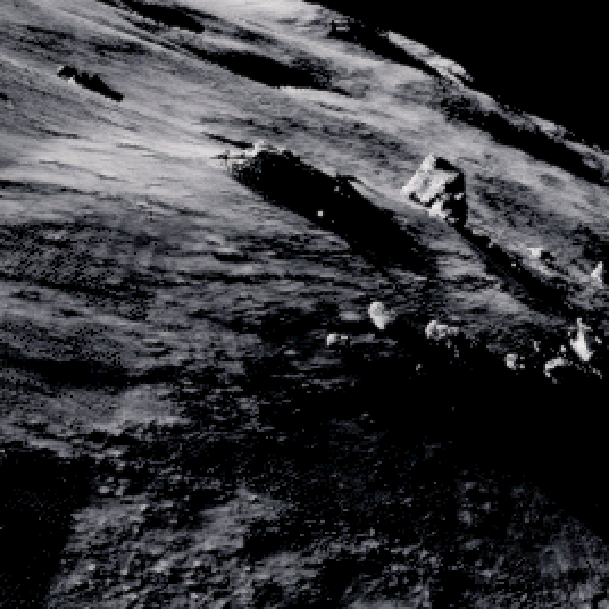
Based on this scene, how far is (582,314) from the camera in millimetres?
29264

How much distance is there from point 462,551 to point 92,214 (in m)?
10.3

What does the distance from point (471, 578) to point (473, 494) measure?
2251 mm

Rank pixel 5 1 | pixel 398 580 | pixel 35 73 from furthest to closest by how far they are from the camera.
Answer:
pixel 5 1 → pixel 35 73 → pixel 398 580

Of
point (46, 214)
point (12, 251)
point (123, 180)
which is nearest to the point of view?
point (12, 251)

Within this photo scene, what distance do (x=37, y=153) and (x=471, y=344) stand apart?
11.4 m

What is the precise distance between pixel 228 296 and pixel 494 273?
1289 centimetres

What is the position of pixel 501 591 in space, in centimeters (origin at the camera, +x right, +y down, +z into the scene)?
(317, 459, 1125)

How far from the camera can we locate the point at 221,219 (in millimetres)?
19065

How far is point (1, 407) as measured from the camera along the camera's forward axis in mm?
10013

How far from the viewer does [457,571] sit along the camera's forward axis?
11244 millimetres

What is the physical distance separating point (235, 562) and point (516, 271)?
23102 millimetres

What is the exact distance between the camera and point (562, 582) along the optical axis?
479 inches

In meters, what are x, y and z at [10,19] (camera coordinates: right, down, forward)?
(-25.66, -25.69, 70.97)

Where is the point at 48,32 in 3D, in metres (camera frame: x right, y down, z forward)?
(-22.89, -25.19, 72.45)

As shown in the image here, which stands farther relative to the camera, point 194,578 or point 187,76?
point 187,76

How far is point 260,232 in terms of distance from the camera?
756 inches

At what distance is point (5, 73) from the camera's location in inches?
982

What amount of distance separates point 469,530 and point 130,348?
258 inches

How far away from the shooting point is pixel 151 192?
18.9 m

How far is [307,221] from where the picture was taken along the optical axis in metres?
21.7

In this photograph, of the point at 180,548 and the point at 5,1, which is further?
the point at 5,1
